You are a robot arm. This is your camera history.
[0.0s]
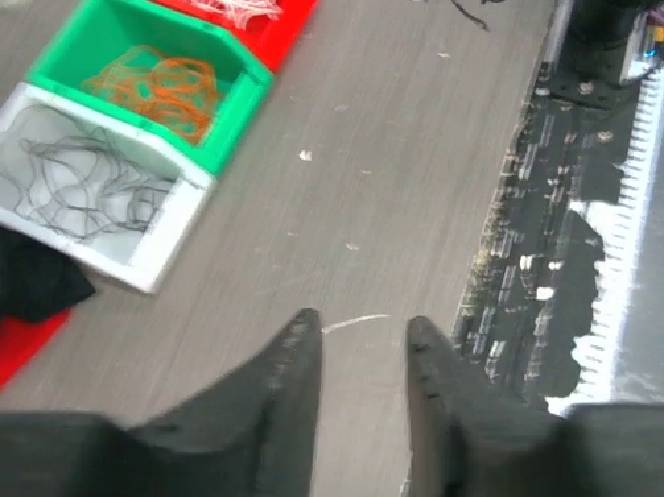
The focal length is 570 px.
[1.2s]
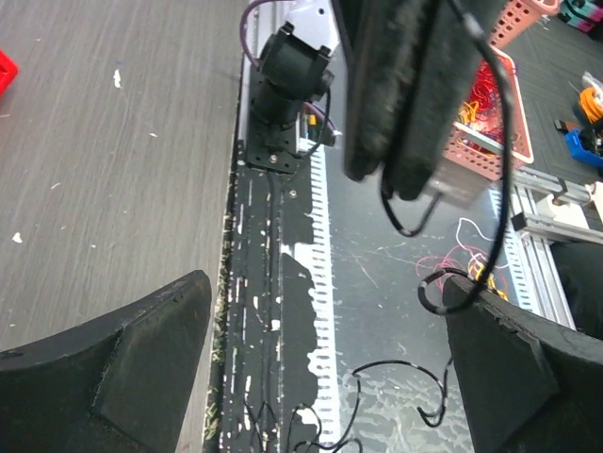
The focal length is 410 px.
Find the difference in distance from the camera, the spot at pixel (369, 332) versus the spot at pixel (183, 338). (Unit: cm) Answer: 37.4 centimeters
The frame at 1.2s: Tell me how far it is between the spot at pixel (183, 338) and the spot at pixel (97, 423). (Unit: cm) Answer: 4.4 centimeters
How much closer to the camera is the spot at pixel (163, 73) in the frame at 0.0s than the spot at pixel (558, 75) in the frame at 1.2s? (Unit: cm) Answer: 269.0 centimeters
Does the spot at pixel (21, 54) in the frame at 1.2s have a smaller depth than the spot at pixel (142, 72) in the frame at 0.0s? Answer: Yes
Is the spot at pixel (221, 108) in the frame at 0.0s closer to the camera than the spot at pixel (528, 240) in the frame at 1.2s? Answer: Yes
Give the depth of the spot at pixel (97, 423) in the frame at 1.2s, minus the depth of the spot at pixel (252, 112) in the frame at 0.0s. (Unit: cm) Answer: -49.5 centimeters
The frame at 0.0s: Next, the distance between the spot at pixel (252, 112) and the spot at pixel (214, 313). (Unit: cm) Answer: 20.2 centimeters
